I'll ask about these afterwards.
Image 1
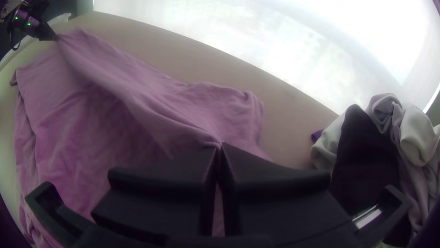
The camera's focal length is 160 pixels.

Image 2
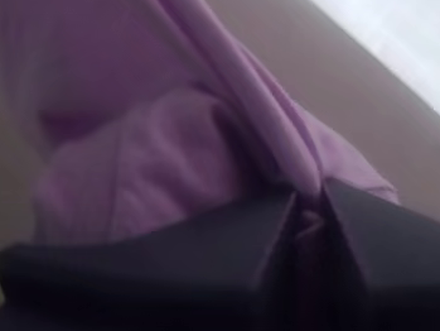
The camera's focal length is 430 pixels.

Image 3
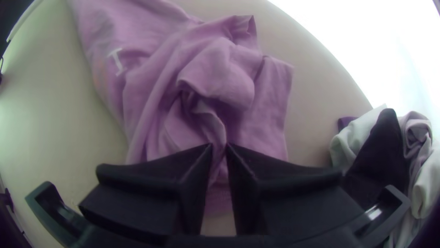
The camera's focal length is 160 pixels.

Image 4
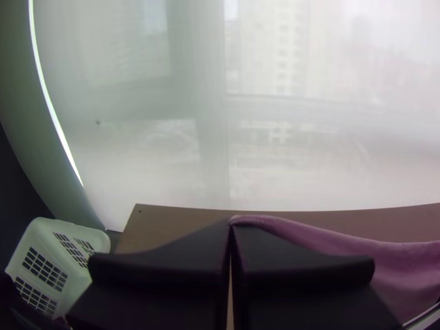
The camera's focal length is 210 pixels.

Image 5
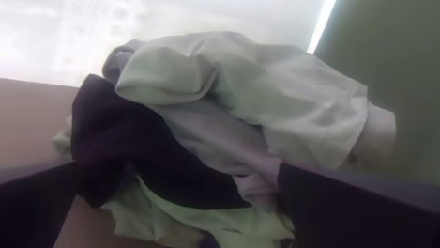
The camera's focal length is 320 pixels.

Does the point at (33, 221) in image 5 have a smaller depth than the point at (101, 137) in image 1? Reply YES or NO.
YES
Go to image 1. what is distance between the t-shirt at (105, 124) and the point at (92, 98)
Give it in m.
0.051
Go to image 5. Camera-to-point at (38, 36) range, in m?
0.546
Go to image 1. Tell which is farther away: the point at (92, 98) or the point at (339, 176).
point at (92, 98)
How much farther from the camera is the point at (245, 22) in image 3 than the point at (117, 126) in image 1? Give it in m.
0.026
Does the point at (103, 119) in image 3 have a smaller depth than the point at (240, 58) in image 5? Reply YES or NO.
YES
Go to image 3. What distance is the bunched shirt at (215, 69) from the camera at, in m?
0.116
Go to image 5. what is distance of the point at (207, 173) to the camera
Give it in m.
0.275
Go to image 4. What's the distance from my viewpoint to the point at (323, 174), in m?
0.579
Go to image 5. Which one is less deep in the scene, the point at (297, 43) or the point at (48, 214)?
point at (48, 214)
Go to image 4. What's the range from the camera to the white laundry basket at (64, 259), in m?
0.547
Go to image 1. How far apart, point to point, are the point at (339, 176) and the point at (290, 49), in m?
0.381
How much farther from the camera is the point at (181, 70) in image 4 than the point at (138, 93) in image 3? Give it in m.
0.339
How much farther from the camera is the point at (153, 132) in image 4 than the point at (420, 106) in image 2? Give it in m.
0.131
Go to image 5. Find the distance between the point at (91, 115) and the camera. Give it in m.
0.318
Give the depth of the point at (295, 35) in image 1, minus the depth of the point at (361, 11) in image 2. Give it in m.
-0.113
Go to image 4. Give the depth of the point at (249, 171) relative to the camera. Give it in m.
0.610
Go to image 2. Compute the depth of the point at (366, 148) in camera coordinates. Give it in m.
0.405
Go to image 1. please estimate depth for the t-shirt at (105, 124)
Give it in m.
0.150
